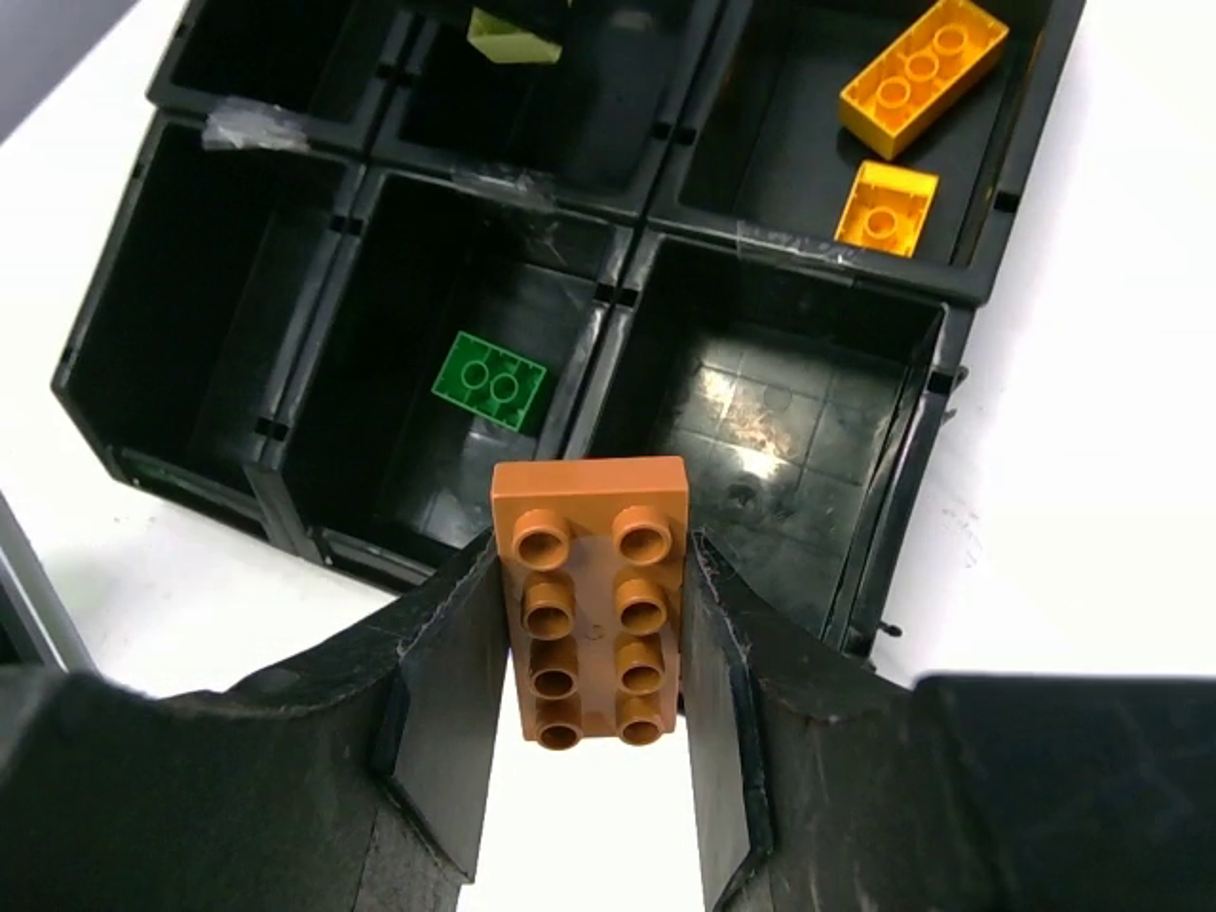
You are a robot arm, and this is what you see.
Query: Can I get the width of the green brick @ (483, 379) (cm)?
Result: Just about 3.2 centimeters.
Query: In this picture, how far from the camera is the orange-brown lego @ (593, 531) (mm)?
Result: 124 millimeters or so.
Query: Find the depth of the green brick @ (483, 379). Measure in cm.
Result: That's 35.1 centimeters.
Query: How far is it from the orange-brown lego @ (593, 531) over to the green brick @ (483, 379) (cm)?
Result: 24.0 centimeters
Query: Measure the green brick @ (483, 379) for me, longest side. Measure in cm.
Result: Looks like 4.7 centimeters.
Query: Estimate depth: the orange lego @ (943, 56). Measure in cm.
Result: Estimated at 30.7 centimeters.
